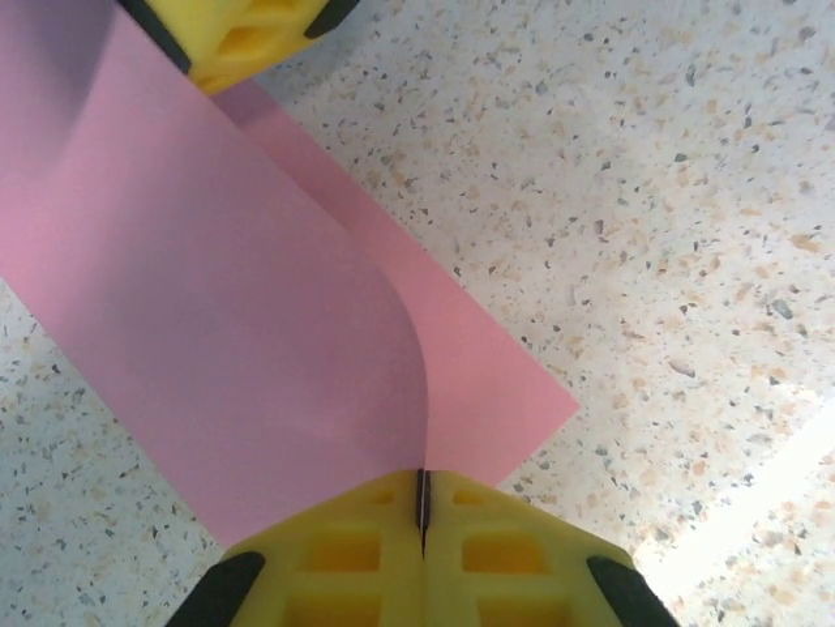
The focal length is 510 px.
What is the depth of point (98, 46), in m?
0.148
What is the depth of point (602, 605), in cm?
5.3
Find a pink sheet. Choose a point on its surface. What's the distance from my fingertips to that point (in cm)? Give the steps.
Where the fingertips would meet: at (424, 499), depth ≈ 9.3 cm
Pink sheet: at (227, 312), depth ≈ 14.4 cm
Ahead = object depth − fingertip depth = 14.4 − 9.3 = 5.1 cm
Right of the fingertips ≈ -5.5 cm
Down from the fingertips ≈ -3.4 cm
Total distance = √(ahead² + right² + down²) = √(5.1² + (-5.5)² + (-3.4)²) = 8.2 cm
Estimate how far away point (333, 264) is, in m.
0.139
